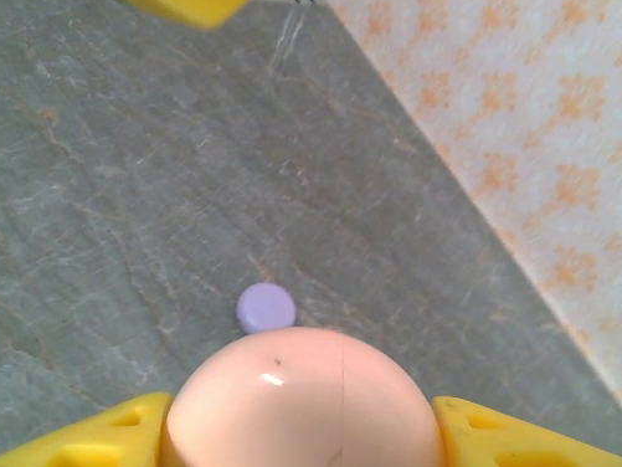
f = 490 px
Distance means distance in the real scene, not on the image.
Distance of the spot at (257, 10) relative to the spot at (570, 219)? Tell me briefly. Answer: 47.5cm
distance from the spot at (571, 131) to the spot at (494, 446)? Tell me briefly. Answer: It comes to 53.8cm.
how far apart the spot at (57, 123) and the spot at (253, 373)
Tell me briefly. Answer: Estimated: 43.5cm.
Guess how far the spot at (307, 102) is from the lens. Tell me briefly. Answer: About 58.8cm.
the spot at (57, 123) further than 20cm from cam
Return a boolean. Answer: true
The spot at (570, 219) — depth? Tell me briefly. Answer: Around 54.3cm.
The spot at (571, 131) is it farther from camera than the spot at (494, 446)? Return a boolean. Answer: true
